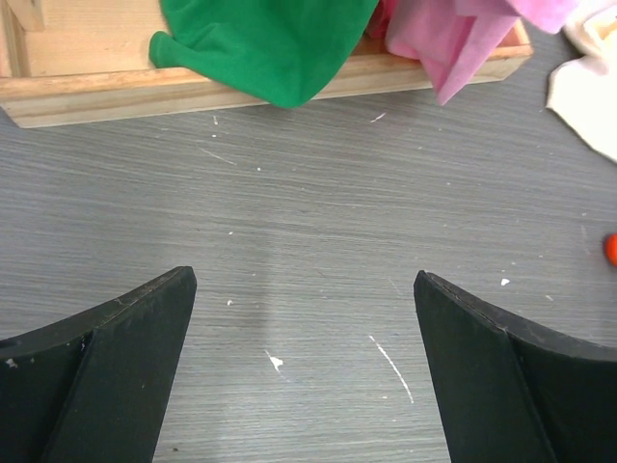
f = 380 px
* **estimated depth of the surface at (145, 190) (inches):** 13.7
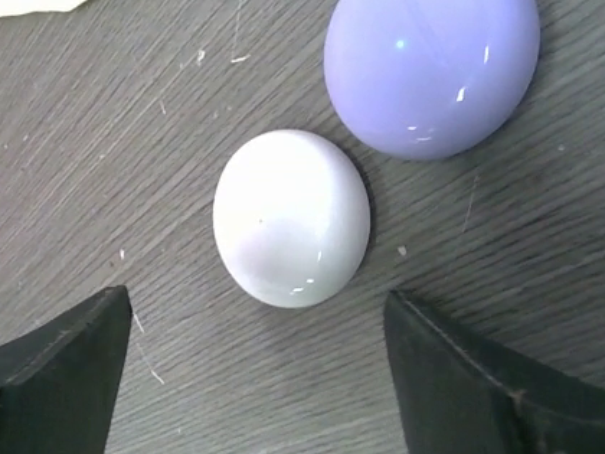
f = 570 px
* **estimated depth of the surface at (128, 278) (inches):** 8.8
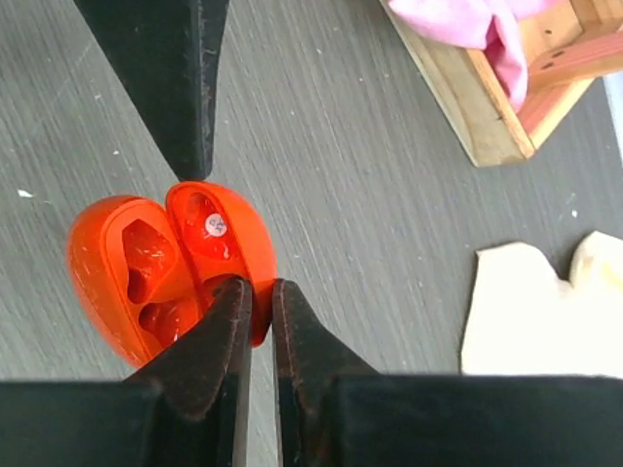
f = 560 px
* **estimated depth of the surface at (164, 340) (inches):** 5.4
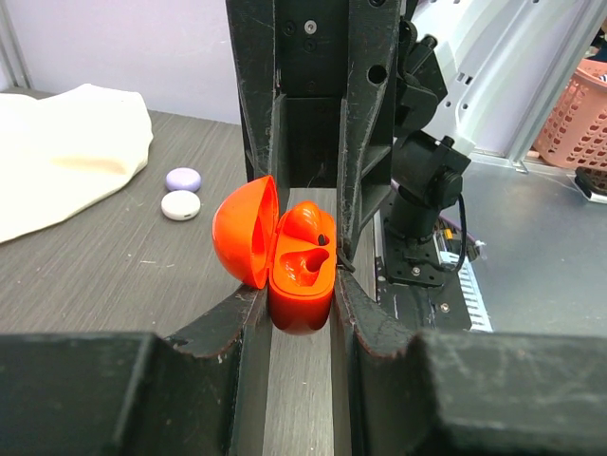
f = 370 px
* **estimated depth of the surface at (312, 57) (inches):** 6.7
